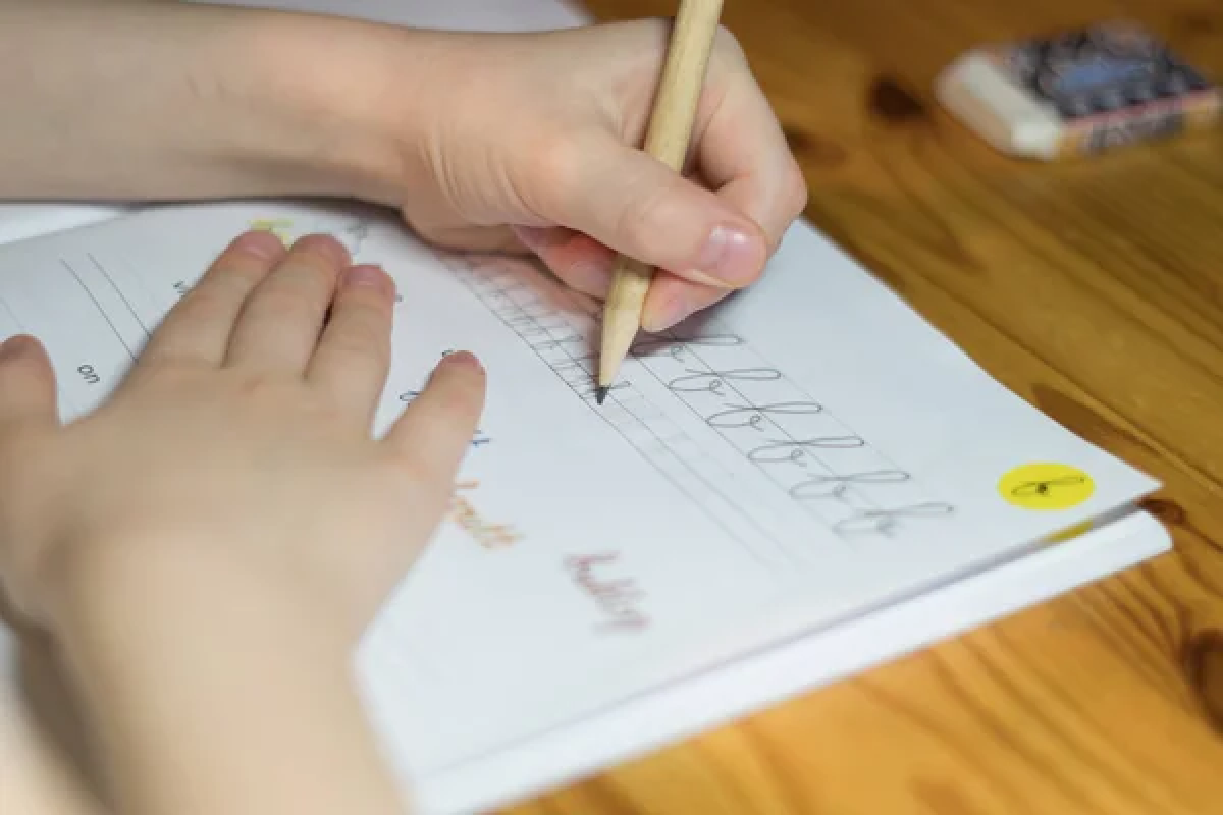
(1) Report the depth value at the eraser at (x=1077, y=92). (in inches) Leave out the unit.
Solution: 12.9
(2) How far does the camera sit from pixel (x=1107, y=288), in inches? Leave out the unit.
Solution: 11.7
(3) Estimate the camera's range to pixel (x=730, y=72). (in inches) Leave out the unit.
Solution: 11.1
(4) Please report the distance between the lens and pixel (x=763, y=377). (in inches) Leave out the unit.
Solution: 10.7
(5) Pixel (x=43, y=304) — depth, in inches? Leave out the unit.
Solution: 10.9
